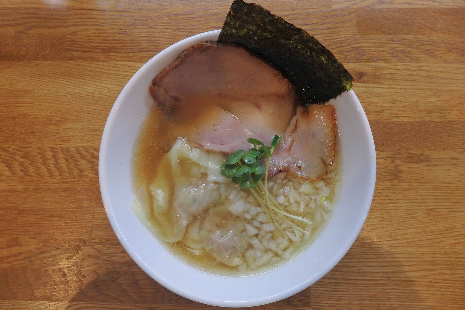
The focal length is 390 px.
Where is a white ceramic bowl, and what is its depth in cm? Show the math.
Position in the image: (214, 283)
Opposite edges: (98, 170), (359, 231)
Span in pixels = √((359 - 98)² + (231 - 170)²) = 268 px
True span ≈ 20.3 cm
Depth = focal length · true span / span in pixels = 390 · 20.3 / 268 = 29.5 cm
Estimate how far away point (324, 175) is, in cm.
32.4
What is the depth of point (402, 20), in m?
0.356
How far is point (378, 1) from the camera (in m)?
0.358
